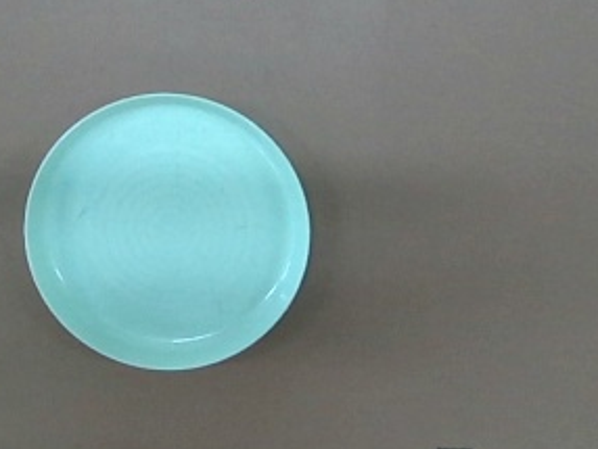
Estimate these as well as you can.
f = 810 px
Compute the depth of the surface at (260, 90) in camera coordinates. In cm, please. roughly 51.9 cm
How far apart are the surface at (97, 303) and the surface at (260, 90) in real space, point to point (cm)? roughly 18.0 cm
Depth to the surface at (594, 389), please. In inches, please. roughly 23.0 in
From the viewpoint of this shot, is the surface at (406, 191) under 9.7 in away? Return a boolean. false
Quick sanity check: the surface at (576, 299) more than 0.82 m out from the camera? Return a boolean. false
